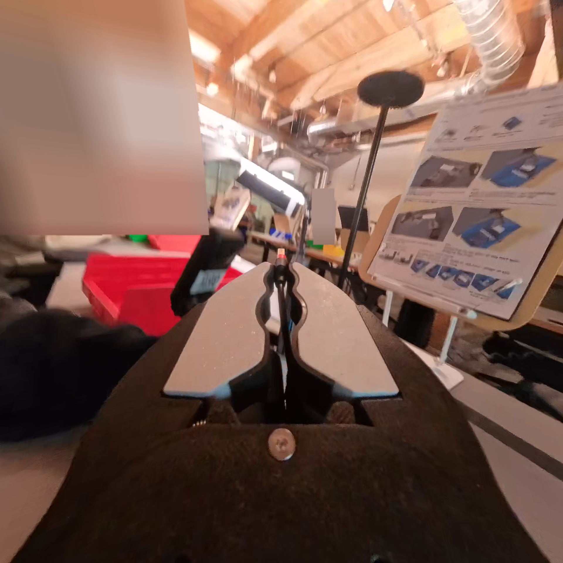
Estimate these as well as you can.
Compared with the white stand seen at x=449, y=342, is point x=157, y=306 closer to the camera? yep
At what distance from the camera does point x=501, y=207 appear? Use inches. Looks like 16.9 in.
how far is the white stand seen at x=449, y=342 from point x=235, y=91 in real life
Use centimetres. About 553.4 cm, straight-line.
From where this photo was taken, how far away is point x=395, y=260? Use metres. I'd say 0.554 m.
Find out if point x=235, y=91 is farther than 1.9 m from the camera yep
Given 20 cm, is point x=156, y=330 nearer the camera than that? nope
